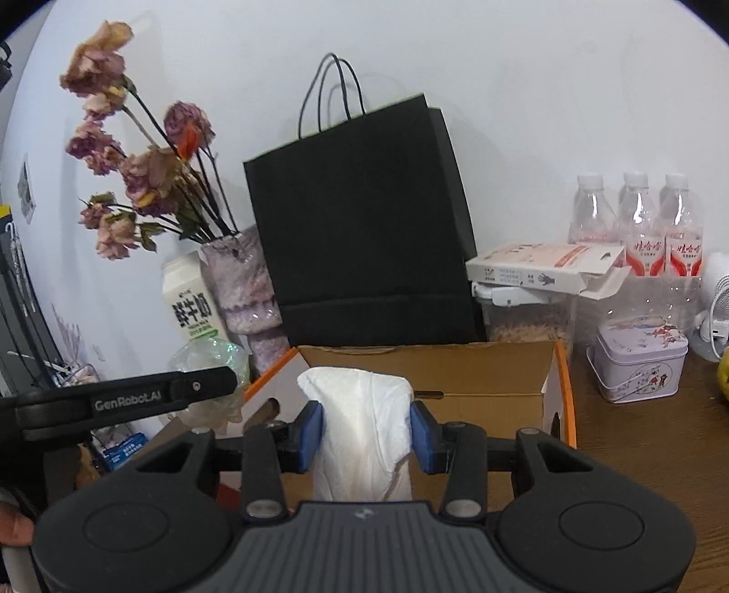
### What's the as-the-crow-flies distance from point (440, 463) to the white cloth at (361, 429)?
approx 0.041 m

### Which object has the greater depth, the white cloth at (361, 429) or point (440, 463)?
It would be the white cloth at (361, 429).

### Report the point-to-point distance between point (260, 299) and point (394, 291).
It's about 0.200 m.

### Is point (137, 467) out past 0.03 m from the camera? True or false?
true

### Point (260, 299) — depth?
0.458 m or so.

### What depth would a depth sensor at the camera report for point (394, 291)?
Roughly 0.367 m.

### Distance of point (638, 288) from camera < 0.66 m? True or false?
true

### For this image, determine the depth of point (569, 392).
0.233 m or so.

